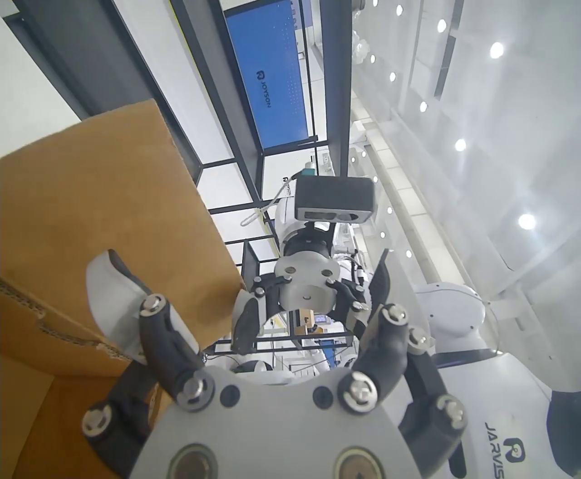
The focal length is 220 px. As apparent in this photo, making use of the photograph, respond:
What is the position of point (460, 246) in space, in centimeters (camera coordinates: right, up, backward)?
(336.9, -5.7, -385.2)

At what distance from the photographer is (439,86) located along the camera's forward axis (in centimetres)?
392.3

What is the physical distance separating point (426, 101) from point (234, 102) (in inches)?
206.86

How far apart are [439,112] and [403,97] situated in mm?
854

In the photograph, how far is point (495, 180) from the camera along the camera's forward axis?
124.20 inches

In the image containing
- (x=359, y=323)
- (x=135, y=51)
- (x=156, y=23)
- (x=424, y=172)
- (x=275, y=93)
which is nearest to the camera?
(x=359, y=323)

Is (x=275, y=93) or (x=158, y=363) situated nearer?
(x=158, y=363)

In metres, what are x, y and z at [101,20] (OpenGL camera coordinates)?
(-0.552, 0.702, -0.593)

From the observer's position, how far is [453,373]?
1.167ft

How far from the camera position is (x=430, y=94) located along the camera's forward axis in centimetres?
407.1

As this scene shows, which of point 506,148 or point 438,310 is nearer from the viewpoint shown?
point 438,310

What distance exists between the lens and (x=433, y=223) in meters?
4.27

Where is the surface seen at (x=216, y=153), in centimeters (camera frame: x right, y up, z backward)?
(-76.2, 111.1, -267.8)

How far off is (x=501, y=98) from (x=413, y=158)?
181.2 centimetres

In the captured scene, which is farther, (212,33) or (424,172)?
(424,172)

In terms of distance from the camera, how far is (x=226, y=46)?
2.308ft

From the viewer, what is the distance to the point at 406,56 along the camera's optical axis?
158.55 inches

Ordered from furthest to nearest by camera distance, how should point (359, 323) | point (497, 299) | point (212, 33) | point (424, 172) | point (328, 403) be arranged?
point (424, 172)
point (497, 299)
point (212, 33)
point (359, 323)
point (328, 403)

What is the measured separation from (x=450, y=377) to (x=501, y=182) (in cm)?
427.6

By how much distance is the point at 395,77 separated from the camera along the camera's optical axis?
441.9cm

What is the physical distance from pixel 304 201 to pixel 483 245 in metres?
4.84

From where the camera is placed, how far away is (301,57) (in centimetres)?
219.3

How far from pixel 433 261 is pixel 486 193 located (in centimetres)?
139.6
